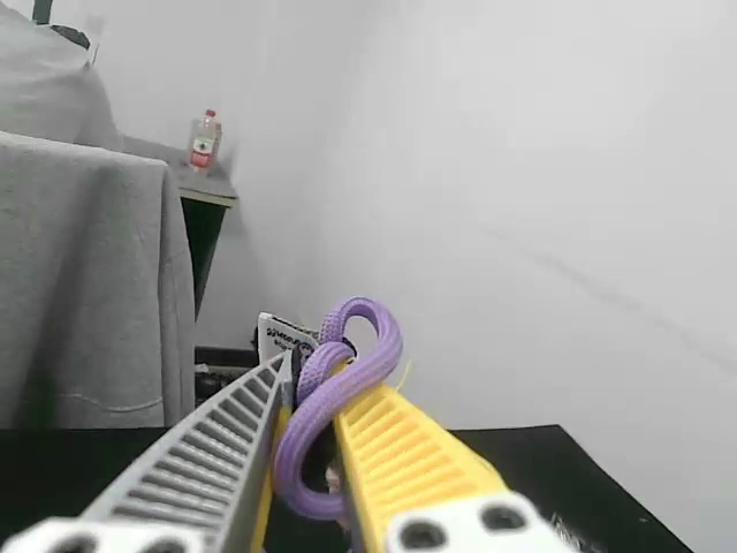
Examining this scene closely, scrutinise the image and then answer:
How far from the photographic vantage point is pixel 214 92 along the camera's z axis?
1959 millimetres

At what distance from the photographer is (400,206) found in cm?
137.8

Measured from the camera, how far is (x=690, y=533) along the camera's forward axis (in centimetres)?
66.7

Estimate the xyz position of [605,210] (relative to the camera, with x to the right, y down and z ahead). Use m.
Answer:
(0.407, -0.097, 0.845)

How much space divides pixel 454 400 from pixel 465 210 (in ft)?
1.35

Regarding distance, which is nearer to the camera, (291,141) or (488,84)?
(488,84)

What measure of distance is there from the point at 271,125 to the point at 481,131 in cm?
123.6

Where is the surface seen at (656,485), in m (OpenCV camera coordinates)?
(0.417, 0.296, 0.717)

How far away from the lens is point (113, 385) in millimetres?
697

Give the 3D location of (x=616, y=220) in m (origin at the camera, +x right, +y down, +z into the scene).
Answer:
(0.414, -0.078, 0.823)

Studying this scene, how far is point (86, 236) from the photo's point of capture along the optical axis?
2.056ft

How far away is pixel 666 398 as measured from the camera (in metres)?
0.72

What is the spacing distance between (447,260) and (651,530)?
653 millimetres

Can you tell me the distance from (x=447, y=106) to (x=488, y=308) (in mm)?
511

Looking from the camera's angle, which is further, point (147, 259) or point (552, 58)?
point (552, 58)

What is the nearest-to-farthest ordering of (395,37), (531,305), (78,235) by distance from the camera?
(78,235), (531,305), (395,37)

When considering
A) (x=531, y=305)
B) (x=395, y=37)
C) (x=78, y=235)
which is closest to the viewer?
(x=78, y=235)

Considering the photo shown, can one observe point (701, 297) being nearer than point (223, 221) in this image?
Yes

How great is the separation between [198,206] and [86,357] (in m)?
1.31

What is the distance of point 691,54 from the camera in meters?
0.75

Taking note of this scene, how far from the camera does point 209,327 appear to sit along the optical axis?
206.8cm

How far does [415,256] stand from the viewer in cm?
129.3

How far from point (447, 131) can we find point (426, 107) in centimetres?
13.0
